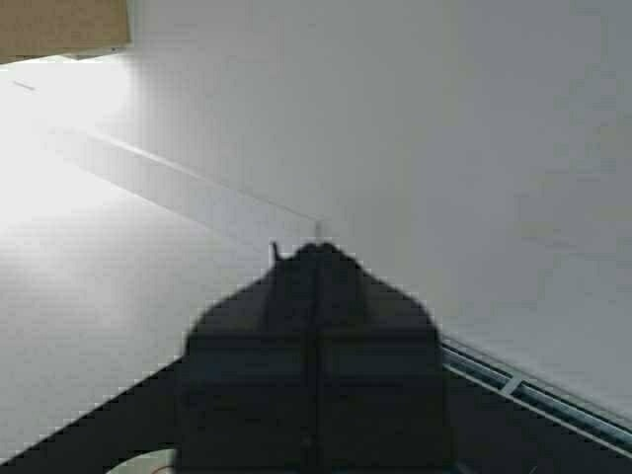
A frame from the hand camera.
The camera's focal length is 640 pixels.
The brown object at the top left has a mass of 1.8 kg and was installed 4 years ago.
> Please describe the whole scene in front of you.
My dark gripper points toward plain white surfaces, with a very bright glow on the left side. A brown object pokes in at the top left, and part of a pale round item with a red mark shows at the bottom left. On the lower right, a strip with metallic edges and dark slots runs along the base of the white surface.
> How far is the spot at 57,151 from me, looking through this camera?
56.6 inches
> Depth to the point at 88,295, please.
36.9 inches
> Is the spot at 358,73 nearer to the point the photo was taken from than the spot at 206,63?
Yep
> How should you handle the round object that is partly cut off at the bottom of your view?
Gently, by its rim.
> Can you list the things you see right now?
I see my dark gripper, white wall surfaces, a brown block-like object, a pale round object with a red mark, and a metal-edged strip with dark slots.
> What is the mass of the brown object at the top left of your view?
The brown object has a mass of 1.8 kg.
